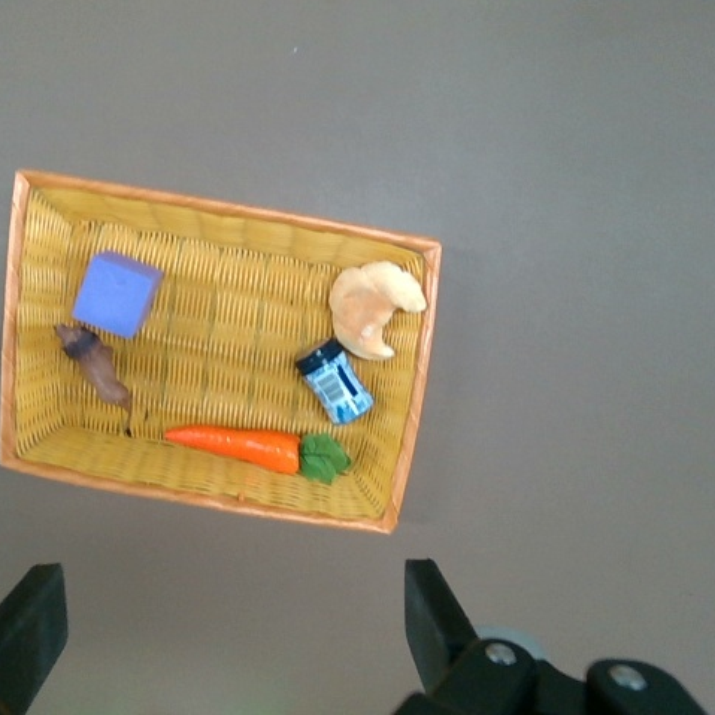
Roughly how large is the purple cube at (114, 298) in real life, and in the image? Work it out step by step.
Real size ≈ 7.1 cm
Edge pixels: (103, 329), (130, 258)
Size in the image = √((130 − 103)² + (329 − 258)²) = 76 px
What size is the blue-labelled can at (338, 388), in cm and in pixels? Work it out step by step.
Real size ≈ 7.8 cm
Edge pixels: (314, 348), (356, 418)
Size in the image = √((356 − 314)² + (418 − 348)²) = 82 px
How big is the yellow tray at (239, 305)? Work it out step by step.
Real size ≈ 39.1 cm
Edge pixels: (5, 320), (424, 389)
Size in the image = √((424 − 5)² + (389 − 320)²) = 425 px
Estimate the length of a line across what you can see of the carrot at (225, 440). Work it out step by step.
Real size ≈ 13.8 cm
Edge pixels: (168, 429), (299, 455)
Size in the image = √((299 − 168)² + (455 − 429)²) = 134 px
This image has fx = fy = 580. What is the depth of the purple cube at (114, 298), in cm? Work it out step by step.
Depth = focal length × real size ÷ size in the image = 580 × 7.1 ÷ 76 = 54.2 cm
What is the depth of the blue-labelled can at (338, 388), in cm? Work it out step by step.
Depth = focal length × real size ÷ size in the image = 580 × 7.8 ÷ 82 = 55.2 cm
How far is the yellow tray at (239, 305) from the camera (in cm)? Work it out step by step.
Depth = focal length × real size ÷ size in the image = 580 × 39.1 ÷ 425 = 53.4 cm
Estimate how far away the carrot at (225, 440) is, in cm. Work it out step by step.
Depth = focal length × real size ÷ size in the image = 580 × 13.8 ÷ 134 = 59.7 cm
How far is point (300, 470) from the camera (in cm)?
57.4
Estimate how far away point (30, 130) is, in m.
0.56
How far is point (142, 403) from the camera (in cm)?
60.0
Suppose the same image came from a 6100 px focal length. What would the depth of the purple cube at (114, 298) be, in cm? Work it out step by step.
Depth = focal length × real size ÷ size in the image = 6100 × 7.1 ÷ 76 = 569.9 cm
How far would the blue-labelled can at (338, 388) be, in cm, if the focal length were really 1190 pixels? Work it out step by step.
Depth = focal length × real size ÷ size in the image = 1190 × 7.8 ÷ 82 = 113.2 cm
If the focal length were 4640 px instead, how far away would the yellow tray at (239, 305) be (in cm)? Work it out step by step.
Depth = focal length × real size ÷ size in the image = 4640 × 39.1 ÷ 425 = 426.9 cm
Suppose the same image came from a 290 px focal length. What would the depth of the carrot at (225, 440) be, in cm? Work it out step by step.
Depth = focal length × real size ÷ size in the image = 290 × 13.8 ÷ 134 = 29.9 cm
